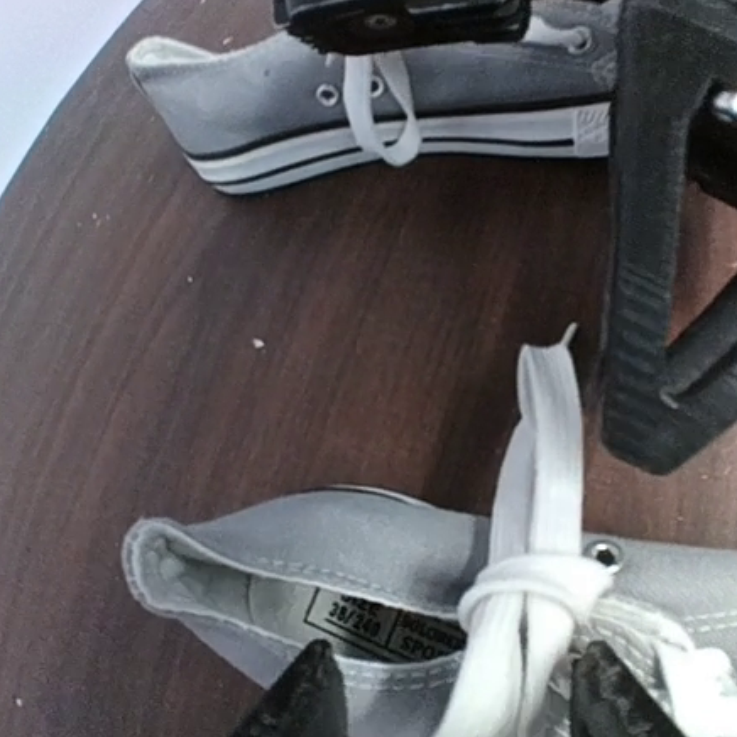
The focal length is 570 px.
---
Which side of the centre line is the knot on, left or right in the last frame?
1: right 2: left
1
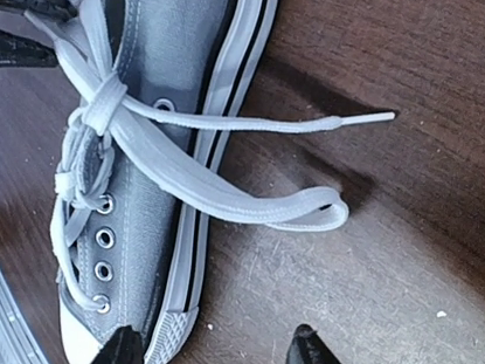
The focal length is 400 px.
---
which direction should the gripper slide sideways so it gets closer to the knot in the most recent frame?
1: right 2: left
2
